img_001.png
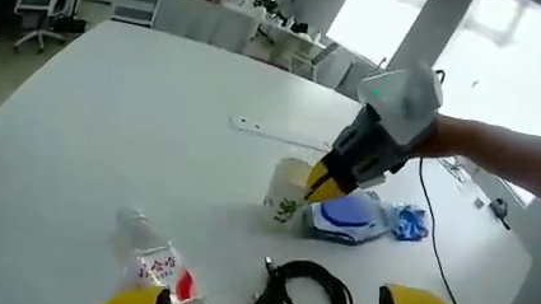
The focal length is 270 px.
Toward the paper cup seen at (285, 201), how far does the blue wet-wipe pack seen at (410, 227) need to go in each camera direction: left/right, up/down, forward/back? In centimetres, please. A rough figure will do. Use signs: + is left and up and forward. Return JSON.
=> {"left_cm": 28, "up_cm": 8, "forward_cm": -19}
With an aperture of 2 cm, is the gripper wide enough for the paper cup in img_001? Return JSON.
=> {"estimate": false}
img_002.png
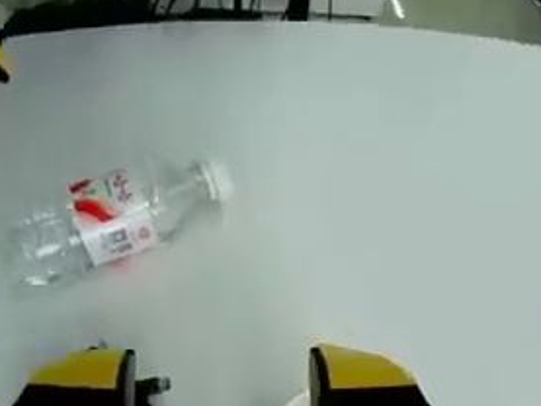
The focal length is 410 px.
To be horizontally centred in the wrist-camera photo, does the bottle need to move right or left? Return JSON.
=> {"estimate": "right"}
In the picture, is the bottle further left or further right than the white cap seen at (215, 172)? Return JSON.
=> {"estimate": "left"}
